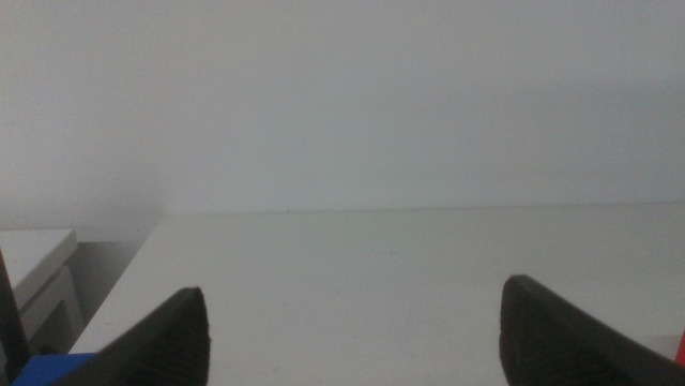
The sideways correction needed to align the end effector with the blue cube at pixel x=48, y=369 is 7.6 in to the left.
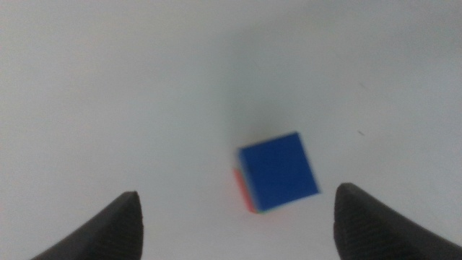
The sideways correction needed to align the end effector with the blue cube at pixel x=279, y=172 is 1.4 in to the right.
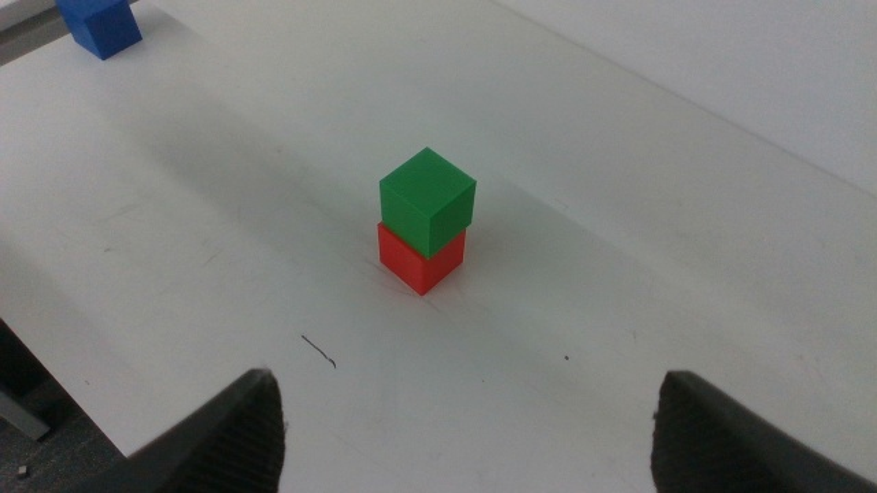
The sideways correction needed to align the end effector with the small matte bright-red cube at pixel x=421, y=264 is 0.8 in to the left.
